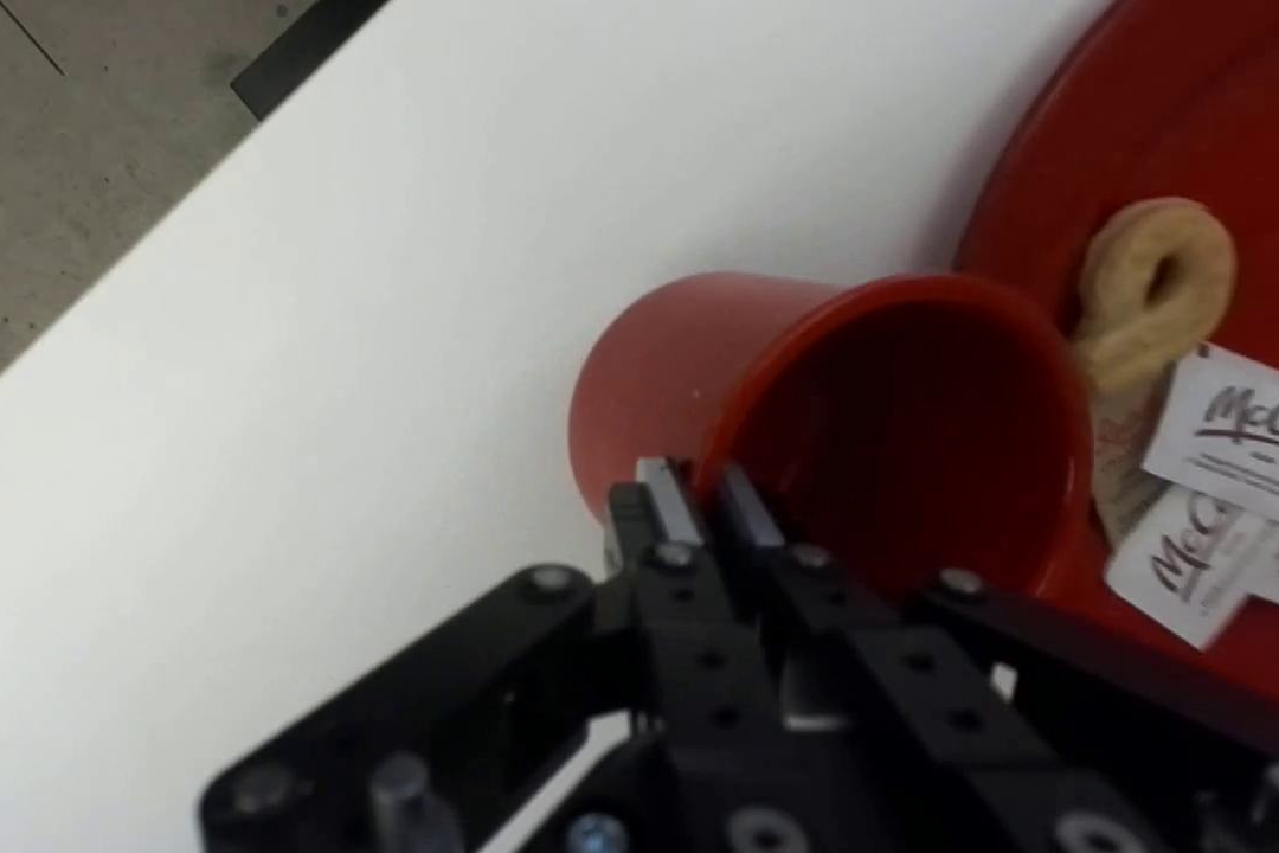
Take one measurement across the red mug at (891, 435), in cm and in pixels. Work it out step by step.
Real size: about 12.3 cm
Edges: (569, 432), (1088, 437)
Size in the image = sqrt((1088 - 569)^2 + (437 - 432)^2) = 519 px
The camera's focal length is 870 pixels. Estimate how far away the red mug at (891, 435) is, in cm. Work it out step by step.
Depth = focal length * real size / size in the image = 870 * 12.3 / 519 = 20.6 cm
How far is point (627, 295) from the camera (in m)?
0.25
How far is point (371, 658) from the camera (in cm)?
29.1
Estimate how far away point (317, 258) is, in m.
0.25
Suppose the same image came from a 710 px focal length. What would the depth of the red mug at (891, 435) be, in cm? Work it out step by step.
Depth = focal length * real size / size in the image = 710 * 12.3 / 519 = 16.8 cm
